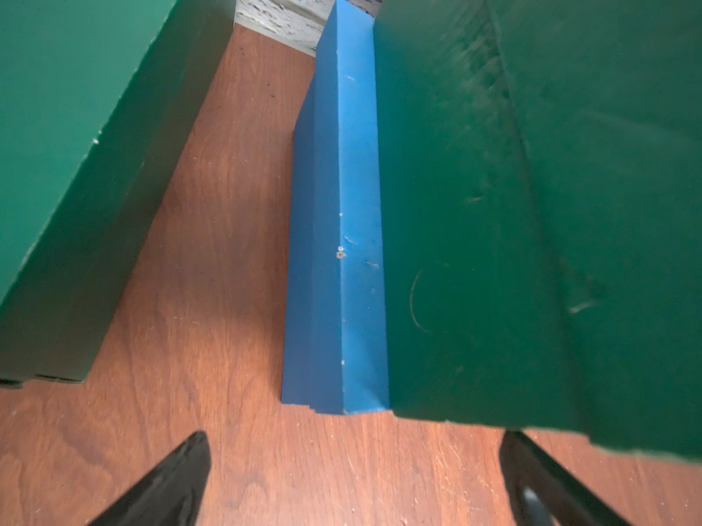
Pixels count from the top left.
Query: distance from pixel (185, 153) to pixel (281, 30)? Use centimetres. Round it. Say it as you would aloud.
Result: Twenty centimetres
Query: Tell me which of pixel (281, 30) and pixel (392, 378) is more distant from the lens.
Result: Pixel (281, 30)
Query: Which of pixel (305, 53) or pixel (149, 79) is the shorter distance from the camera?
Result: Pixel (149, 79)
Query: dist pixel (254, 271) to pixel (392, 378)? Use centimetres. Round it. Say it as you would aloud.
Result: Fifteen centimetres
